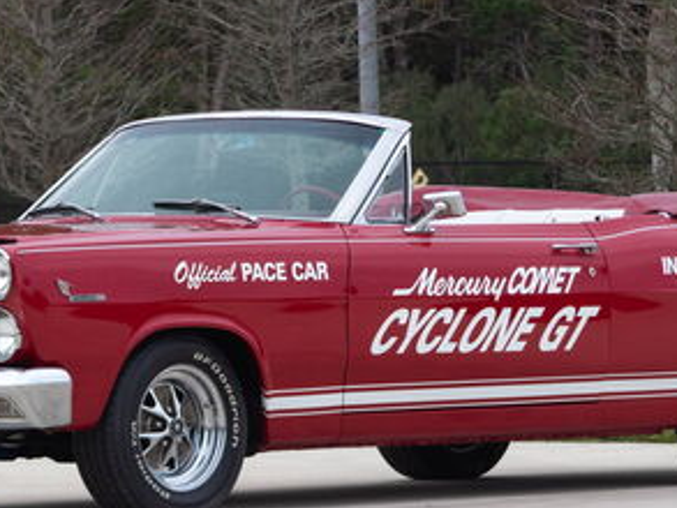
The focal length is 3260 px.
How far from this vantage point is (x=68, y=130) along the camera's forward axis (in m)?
40.6

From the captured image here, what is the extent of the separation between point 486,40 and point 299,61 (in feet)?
88.7

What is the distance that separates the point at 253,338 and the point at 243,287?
8.1 inches

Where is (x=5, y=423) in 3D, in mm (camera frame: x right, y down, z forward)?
(-1238, 632, 12103)

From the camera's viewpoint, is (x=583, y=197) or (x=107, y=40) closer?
(x=583, y=197)

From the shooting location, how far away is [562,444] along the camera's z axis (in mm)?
18186

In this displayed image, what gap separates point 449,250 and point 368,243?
438 mm

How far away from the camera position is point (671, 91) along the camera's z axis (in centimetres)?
2952

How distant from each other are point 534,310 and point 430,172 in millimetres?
40984

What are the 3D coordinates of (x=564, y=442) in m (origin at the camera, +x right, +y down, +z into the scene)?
(1.28, 1.07, 18.48)

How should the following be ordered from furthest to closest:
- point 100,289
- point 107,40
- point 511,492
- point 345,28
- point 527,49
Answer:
point 527,49 > point 107,40 > point 345,28 > point 511,492 > point 100,289

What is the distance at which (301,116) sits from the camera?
1394cm

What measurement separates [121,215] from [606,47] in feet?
108

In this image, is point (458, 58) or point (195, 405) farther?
point (458, 58)

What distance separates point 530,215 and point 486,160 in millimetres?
39279

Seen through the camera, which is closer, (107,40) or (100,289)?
(100,289)

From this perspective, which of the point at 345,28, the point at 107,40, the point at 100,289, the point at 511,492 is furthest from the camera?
the point at 107,40

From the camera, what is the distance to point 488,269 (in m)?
13.6

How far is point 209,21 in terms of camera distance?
47991 millimetres

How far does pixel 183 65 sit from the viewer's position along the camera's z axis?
48944 mm

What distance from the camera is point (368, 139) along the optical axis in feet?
45.5

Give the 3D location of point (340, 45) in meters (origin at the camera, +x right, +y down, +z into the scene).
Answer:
(0.03, -2.59, 40.46)

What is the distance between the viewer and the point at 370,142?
13842 mm
